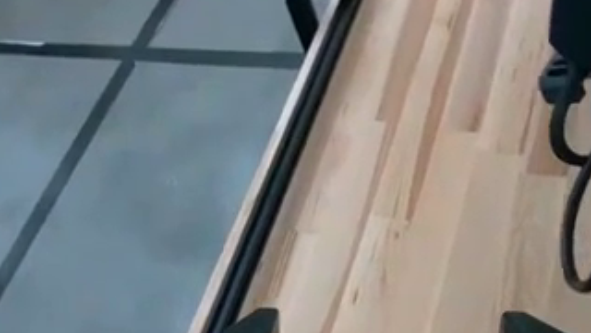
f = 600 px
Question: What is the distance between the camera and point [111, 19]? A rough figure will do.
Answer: 268 cm

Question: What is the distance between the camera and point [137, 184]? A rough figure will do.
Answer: 207 cm

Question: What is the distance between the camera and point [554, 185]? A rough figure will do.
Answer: 53 cm

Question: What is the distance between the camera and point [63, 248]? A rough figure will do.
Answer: 201 cm

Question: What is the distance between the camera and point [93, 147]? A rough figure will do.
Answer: 225 cm

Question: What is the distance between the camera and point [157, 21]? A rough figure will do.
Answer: 257 cm

